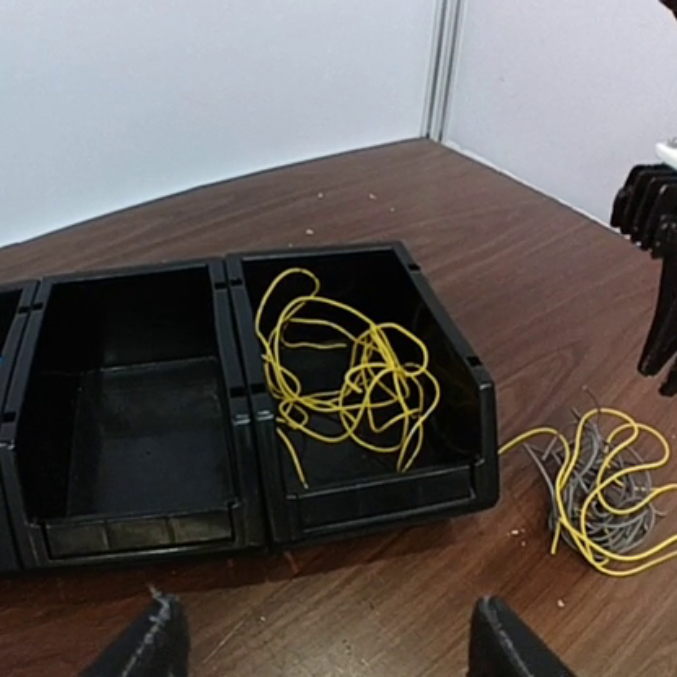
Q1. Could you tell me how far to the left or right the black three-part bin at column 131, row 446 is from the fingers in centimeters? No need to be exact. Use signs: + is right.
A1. -12

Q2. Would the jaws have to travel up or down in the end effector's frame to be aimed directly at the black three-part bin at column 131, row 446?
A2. down

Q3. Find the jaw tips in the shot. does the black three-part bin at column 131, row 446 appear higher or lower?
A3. higher

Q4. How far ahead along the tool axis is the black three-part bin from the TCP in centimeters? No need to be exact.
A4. 20

